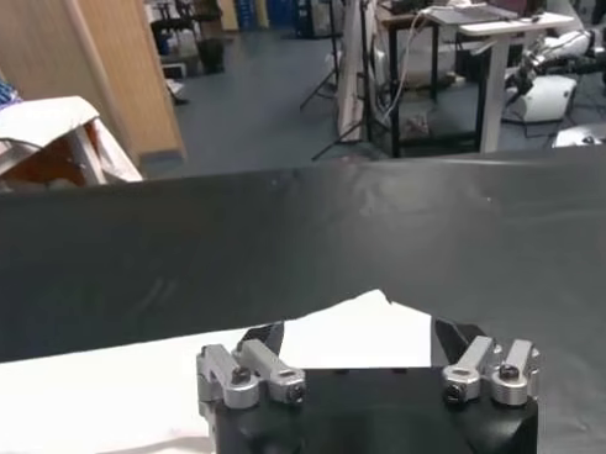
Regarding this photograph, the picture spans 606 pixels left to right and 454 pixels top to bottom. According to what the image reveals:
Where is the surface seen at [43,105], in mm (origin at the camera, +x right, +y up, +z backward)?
(-689, 325, -1154)

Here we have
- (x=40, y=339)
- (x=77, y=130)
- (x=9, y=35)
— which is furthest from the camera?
(x=9, y=35)

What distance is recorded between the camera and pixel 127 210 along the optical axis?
58.5cm

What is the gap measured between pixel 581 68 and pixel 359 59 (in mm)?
1356

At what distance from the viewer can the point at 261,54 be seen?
548.0 cm

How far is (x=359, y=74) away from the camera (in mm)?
2178

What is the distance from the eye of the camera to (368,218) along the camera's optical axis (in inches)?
18.87

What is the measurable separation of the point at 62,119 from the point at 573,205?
116.5cm

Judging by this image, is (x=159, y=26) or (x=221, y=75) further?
(x=159, y=26)

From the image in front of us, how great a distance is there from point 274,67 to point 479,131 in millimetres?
3182

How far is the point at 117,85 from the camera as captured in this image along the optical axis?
237.6 centimetres

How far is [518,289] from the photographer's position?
0.350 m

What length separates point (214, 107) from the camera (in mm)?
3752

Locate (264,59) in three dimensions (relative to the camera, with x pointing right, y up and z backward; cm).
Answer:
(-46.3, 208.9, -516.4)

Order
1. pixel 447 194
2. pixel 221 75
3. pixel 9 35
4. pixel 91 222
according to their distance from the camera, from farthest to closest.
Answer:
pixel 221 75 → pixel 9 35 → pixel 91 222 → pixel 447 194

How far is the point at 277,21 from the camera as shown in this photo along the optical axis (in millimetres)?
7271

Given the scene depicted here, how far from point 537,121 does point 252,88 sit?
2.712 metres

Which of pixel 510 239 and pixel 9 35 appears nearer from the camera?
pixel 510 239

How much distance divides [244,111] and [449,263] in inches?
133.74

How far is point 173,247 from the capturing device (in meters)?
0.493

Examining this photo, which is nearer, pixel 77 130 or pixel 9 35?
pixel 77 130

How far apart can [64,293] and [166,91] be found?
7.595 ft

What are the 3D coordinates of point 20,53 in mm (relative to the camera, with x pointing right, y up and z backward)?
(-1319, 813, -2040)
